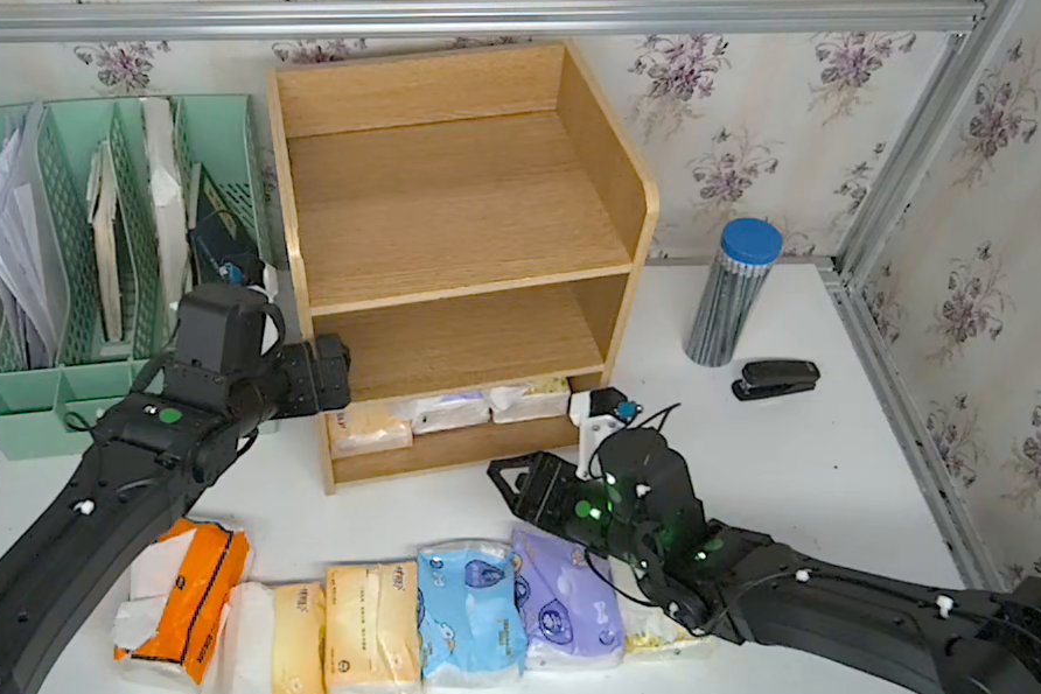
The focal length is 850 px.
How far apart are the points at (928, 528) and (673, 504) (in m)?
0.496
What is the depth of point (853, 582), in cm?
56.1
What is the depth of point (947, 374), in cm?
107.8
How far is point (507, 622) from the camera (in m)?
0.843
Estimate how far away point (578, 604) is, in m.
0.870
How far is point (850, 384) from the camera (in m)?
1.108
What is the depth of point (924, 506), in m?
0.997
